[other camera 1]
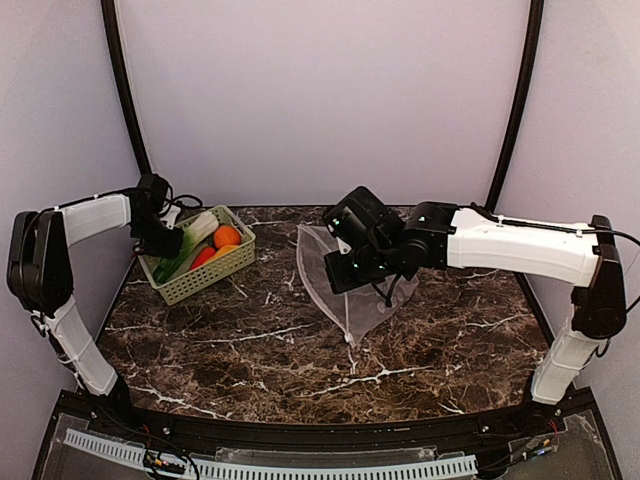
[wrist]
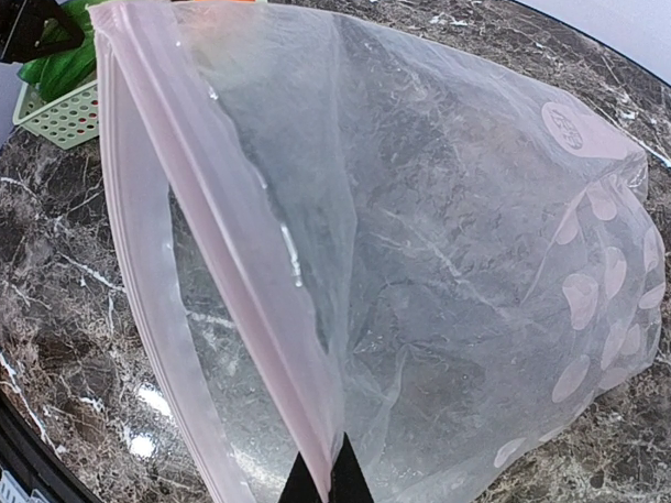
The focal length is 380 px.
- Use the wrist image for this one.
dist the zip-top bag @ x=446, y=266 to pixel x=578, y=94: 25 cm
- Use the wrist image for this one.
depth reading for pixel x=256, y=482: 25 cm
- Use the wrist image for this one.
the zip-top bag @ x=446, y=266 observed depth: 28 cm
